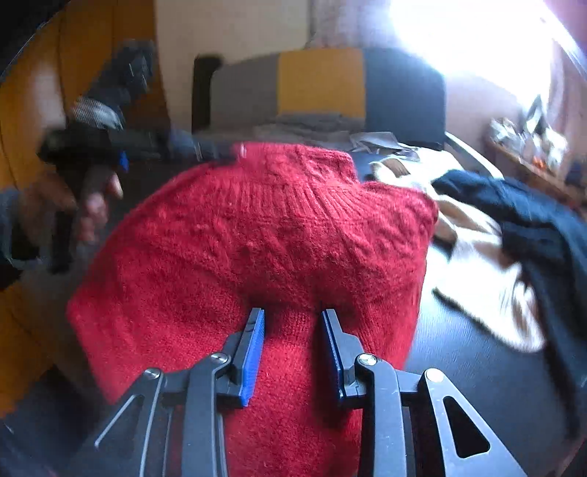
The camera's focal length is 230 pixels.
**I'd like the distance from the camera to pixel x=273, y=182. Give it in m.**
0.156 m from the camera.

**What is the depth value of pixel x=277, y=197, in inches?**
Close to 5.8 in.

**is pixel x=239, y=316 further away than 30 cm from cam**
no

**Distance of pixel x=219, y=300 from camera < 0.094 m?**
no

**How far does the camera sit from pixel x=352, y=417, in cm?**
Roughly 7.7 cm from the viewpoint.

